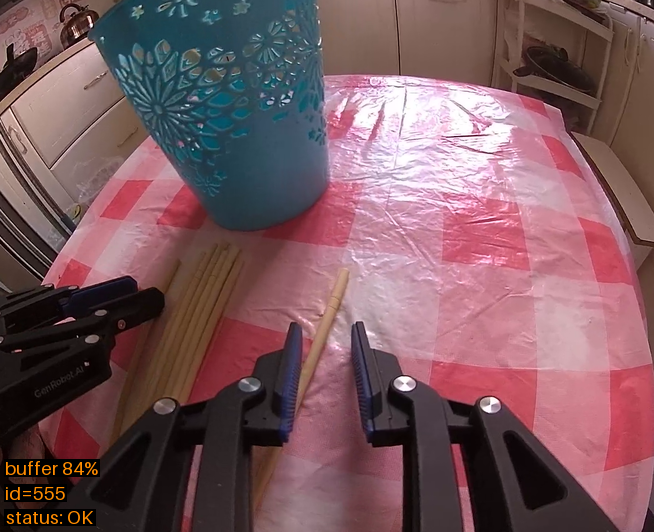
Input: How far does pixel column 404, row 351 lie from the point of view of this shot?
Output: 4.7 inches
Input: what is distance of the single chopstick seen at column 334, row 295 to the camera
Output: 5.6 inches
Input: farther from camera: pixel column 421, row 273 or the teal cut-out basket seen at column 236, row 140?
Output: pixel column 421, row 273
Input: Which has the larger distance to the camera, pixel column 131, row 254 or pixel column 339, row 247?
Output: pixel column 131, row 254
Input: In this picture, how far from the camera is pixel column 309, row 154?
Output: 6.0 inches
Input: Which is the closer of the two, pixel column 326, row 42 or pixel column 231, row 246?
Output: pixel column 231, row 246
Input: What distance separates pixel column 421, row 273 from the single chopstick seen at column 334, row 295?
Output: 1.8 inches
